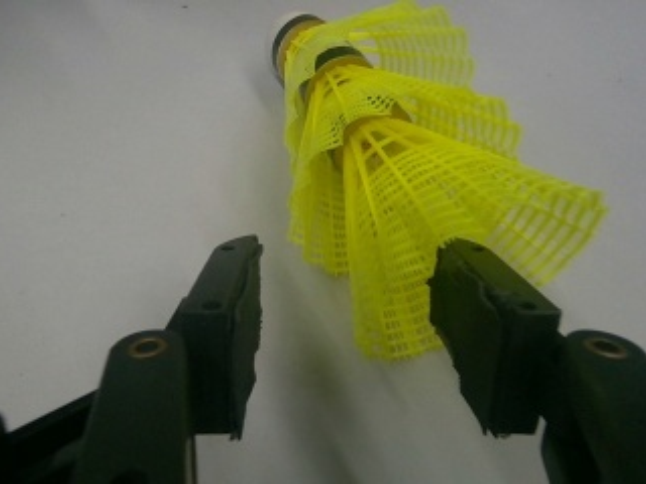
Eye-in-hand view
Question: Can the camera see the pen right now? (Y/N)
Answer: N

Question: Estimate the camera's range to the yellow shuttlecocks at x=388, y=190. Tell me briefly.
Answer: Somewhere near 0.103 meters.

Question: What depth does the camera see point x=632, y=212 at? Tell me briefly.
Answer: It's 0.163 meters away.

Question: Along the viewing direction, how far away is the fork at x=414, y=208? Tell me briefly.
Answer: I can't find the fork in this picture.

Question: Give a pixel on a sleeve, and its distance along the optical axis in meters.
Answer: I can't spot any sleeve.

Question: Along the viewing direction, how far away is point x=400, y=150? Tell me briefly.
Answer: Around 0.094 meters.

